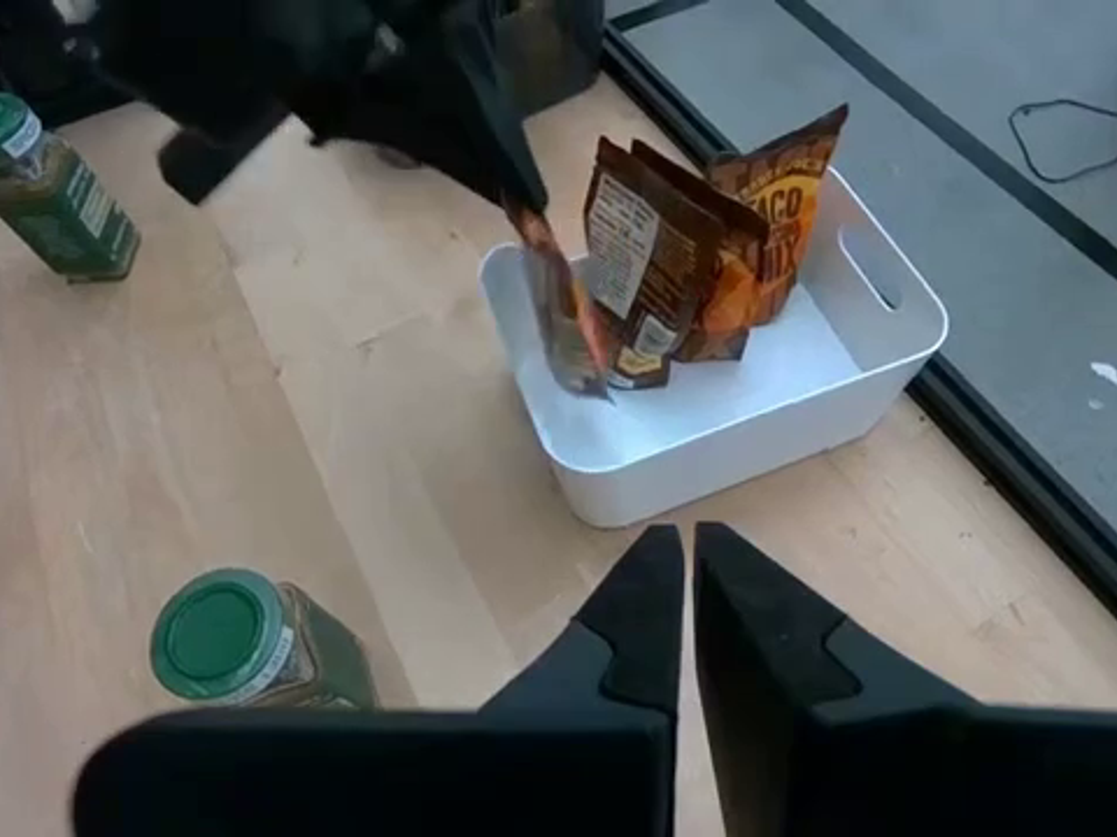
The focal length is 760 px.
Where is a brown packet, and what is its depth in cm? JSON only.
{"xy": [650, 233], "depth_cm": 35.3}
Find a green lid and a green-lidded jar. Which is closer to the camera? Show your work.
Green lid: pixel (217, 631), depth ≈ 25.4 cm
Green-lidded jar: pixel (31, 175), depth ≈ 40.7 cm
Comparison: 25.4 < 40.7
Answer: green lid
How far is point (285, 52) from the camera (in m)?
0.19
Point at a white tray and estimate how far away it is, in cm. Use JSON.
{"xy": [645, 477], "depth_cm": 34.1}
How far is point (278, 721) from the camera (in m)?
0.04
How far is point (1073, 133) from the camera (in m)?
1.77
